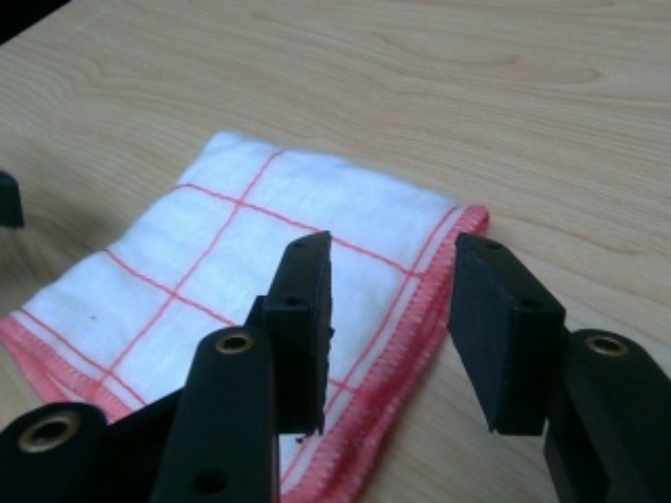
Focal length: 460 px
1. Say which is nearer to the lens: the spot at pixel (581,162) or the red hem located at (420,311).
The red hem located at (420,311) sits closer.
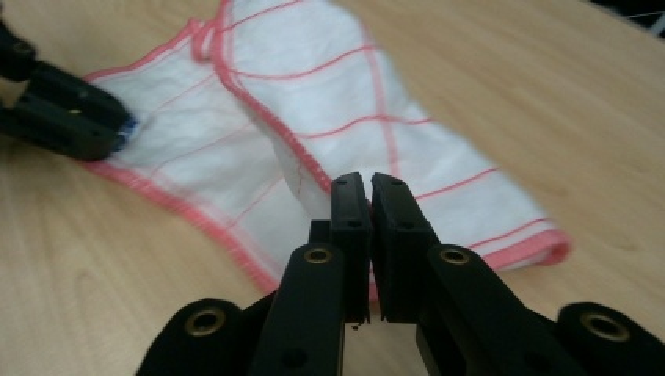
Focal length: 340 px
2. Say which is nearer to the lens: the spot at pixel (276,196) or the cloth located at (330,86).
The spot at pixel (276,196) sits closer.
